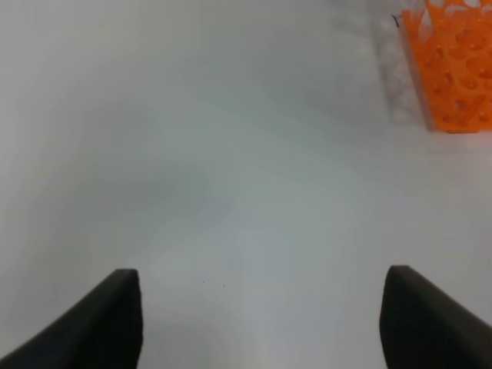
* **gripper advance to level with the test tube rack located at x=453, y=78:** 12 inches
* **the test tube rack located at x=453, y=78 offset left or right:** 7 inches to the right
